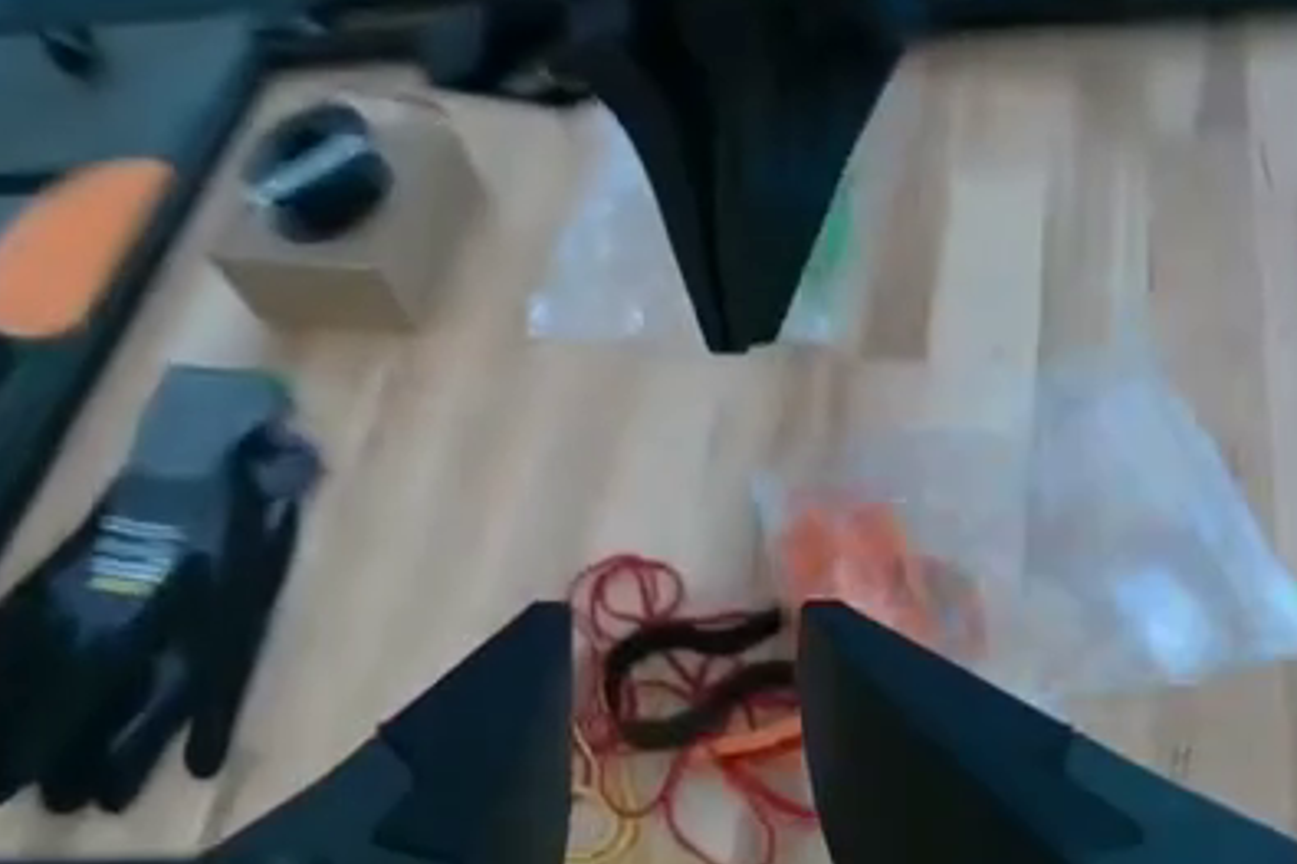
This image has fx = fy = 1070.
As the crow flies, the black glove @ (132, 612) to the small cardboard box @ (323, 284) is 18.6 cm.
Judging by eye, the black glove @ (132, 612) is 49.2 cm from the camera.
The depth of the small cardboard box @ (323, 284) is 54.4 cm.
